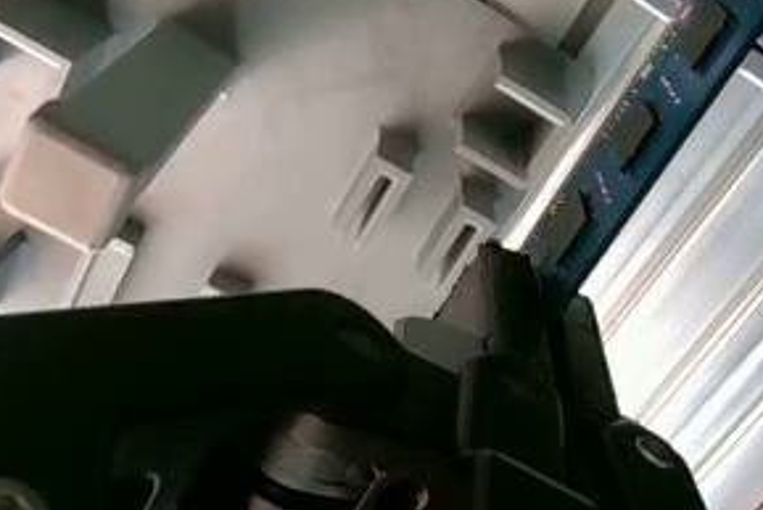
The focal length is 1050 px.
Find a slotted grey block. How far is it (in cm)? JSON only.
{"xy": [91, 151], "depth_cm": 25.4}
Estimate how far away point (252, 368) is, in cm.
10.4
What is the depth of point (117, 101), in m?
0.286
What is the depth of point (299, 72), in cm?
38.0
